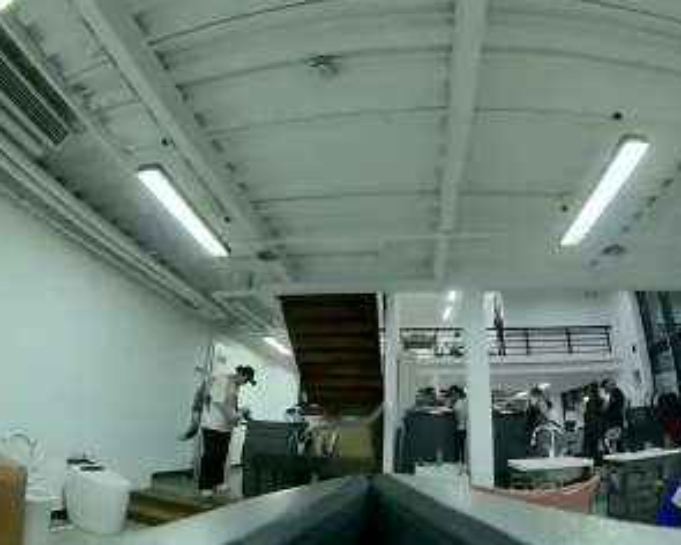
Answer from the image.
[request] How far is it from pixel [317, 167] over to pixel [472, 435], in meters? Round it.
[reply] 2.8
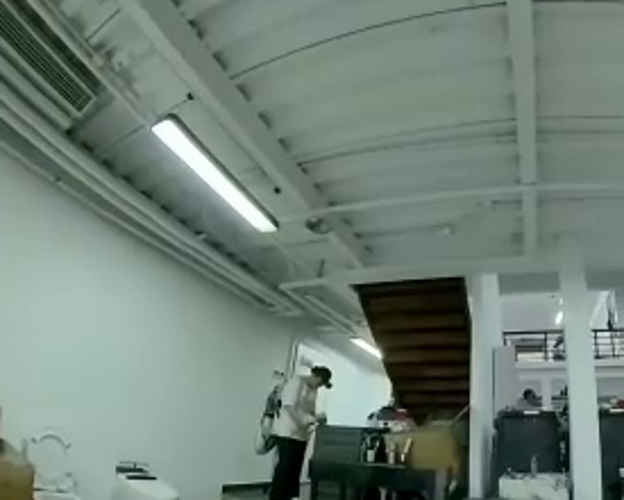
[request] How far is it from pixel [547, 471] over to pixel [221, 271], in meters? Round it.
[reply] 3.6
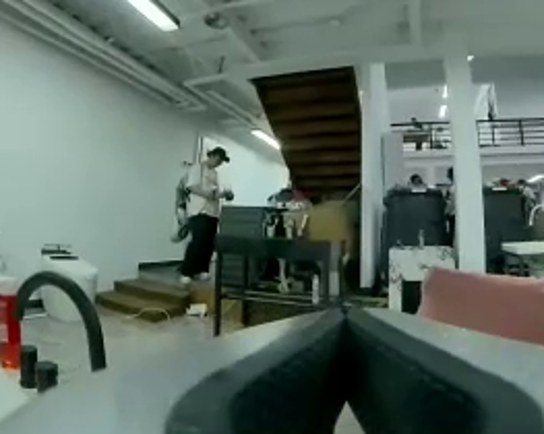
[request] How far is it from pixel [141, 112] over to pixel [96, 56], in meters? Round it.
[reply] 1.0
